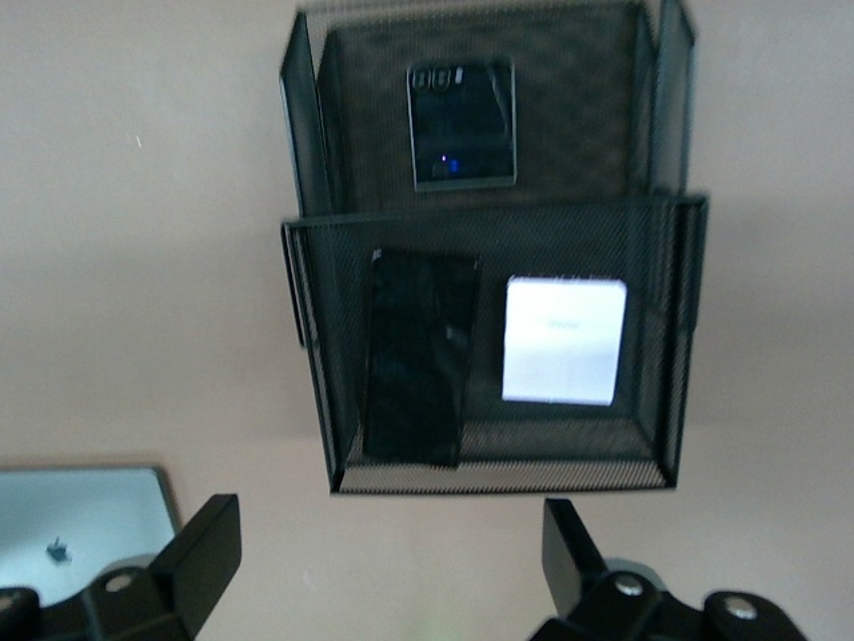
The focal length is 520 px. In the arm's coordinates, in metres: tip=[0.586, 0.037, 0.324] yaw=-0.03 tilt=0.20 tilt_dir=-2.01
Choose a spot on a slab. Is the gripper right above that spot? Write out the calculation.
Slab: at (418, 355)
Where the gripper would land: (434, 326)
Error right in the picture ~ -0.011 m
Error up in the picture ~ -0.021 m
Picture right, in the arm's axes = (cos(yaw), sin(yaw)) = (cos(-0.03), sin(-0.03)) = (1.000, -0.030)
Picture up, in the arm's axes = (-sin(yaw), cos(yaw)) = (0.030, 1.000)
Move = error right * picture right + error up * picture up = -0.011 * (1.000, -0.030) + (-0.021) * (0.030, 1.000) = (-0.012, -0.021) m
Target = tip + move = (0.586, 0.037) + (-0.012, -0.021) = (0.574, 0.016) m
Length of the move = sqrt((-0.012)**2 + (-0.021)**2) = 0.024 m
Lined up (within 0.02 m)? 0.024 >= 0.02, so no
